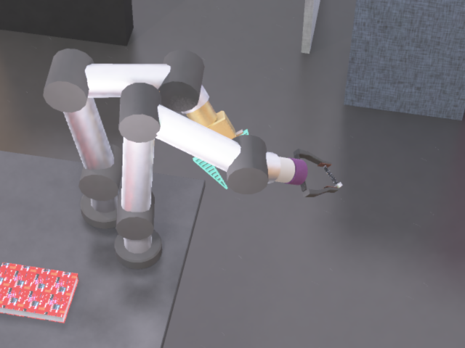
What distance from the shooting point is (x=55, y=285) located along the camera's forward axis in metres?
2.790

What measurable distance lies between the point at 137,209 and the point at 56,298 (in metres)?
0.304

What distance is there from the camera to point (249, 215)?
404.4cm

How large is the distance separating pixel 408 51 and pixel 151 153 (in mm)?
1818

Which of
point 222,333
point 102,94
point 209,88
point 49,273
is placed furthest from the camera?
point 209,88

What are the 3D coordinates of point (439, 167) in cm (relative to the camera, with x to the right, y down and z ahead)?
(77.3, -2.3, 420.7)

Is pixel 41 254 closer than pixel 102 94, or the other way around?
pixel 102 94

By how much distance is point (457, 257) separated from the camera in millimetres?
3929

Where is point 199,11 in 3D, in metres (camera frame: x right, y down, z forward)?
(-0.140, -0.688, 4.780)

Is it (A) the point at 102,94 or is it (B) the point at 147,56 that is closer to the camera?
(A) the point at 102,94

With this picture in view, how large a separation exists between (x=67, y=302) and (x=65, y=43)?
208.5 cm

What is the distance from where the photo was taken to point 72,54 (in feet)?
8.605

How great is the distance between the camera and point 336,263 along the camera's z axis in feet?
12.817

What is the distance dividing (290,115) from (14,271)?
1804mm

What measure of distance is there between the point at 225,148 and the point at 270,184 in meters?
1.655

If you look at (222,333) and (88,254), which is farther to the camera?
(222,333)

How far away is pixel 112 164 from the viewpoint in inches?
111.41

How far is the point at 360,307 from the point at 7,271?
4.591 feet

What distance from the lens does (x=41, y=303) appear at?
2754 millimetres

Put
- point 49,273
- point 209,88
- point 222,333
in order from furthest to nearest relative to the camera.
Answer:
1. point 209,88
2. point 222,333
3. point 49,273

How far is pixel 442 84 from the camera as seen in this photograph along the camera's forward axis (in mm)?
4246

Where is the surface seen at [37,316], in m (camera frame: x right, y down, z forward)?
(-0.475, 0.348, 2.749)

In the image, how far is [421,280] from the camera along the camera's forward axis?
3864 millimetres
